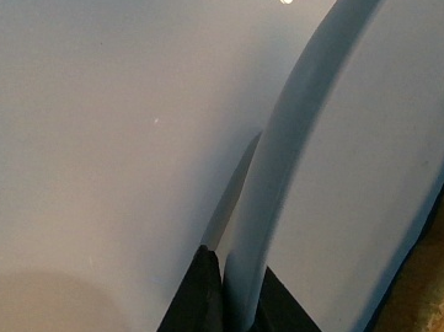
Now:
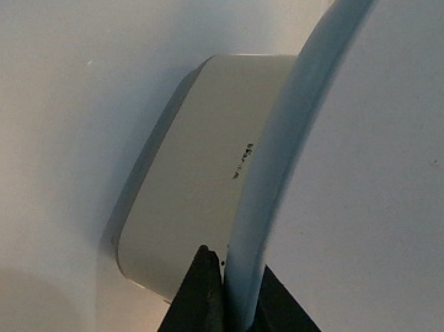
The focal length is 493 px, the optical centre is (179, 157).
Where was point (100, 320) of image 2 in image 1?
out of view
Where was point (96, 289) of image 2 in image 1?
out of view
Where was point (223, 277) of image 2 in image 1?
on the gripper
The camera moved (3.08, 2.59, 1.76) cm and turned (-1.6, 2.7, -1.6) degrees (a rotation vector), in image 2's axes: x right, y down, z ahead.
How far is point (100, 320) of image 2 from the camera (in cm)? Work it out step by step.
Match in image 1: out of view, so can't triangulate
Depth by eye: about 46.3 cm
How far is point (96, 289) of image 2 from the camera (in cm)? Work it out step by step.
Match in image 1: out of view, so can't triangulate
Depth by eye: about 45.6 cm
